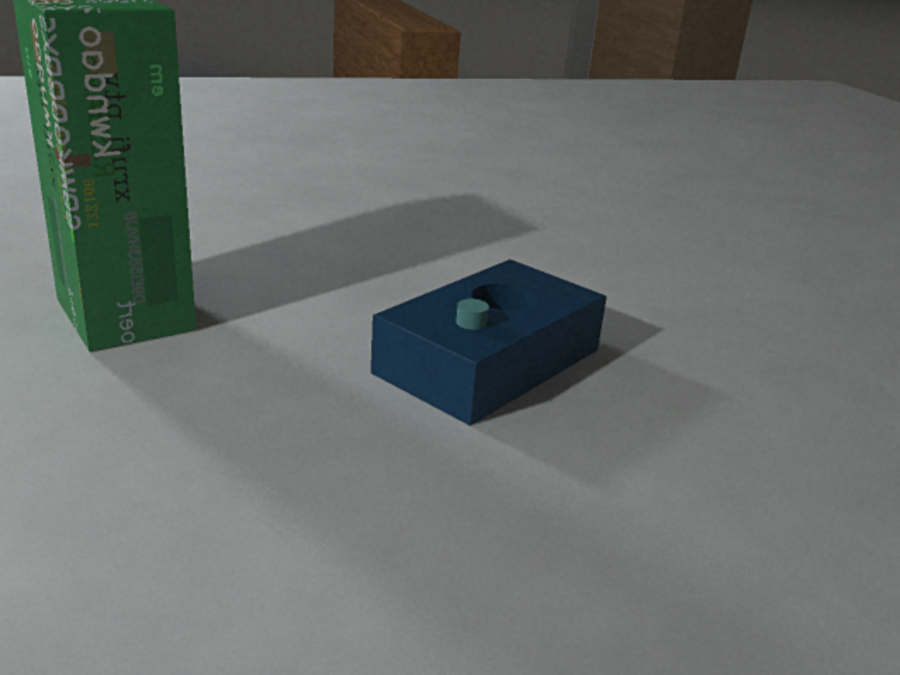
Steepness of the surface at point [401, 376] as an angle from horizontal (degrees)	90
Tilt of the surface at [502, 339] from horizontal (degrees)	1
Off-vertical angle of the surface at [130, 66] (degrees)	0
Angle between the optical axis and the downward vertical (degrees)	63
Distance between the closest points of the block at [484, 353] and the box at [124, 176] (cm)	9
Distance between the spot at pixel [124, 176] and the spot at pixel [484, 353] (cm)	16
